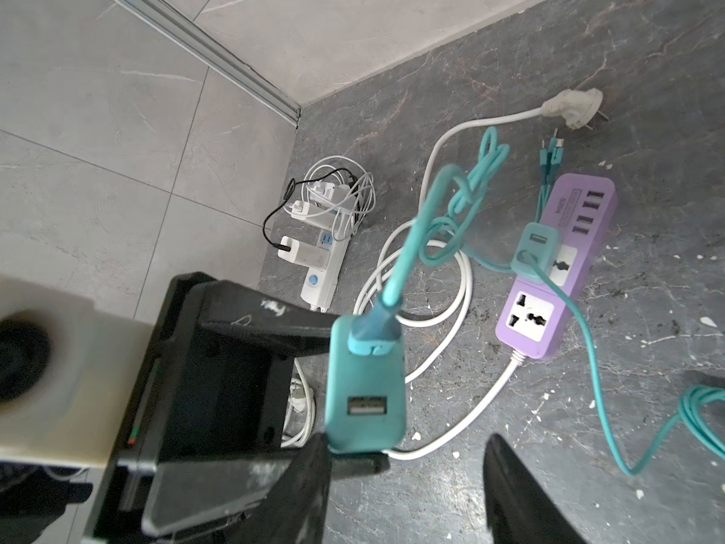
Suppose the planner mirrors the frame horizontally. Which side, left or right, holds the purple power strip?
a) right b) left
b
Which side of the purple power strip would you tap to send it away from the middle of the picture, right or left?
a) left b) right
a
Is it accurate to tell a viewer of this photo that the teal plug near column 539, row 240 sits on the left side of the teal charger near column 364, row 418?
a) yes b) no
b
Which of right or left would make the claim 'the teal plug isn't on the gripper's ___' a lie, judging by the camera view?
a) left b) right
b
